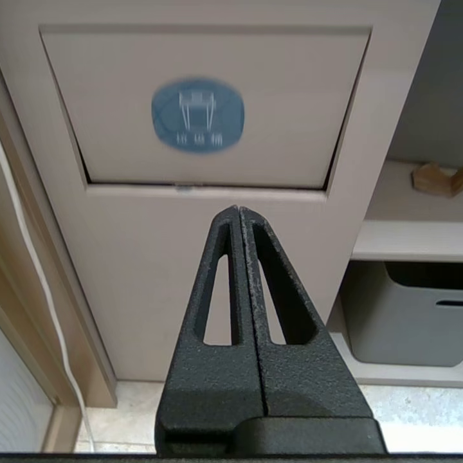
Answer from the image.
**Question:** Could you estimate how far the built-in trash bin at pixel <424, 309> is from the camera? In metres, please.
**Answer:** 0.741 m

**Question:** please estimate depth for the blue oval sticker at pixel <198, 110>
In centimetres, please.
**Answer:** 44.9 cm

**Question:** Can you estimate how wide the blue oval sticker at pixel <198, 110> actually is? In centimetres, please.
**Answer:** 10.0 cm

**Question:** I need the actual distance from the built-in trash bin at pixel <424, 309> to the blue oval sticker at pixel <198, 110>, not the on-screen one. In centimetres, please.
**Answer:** 56.2 cm

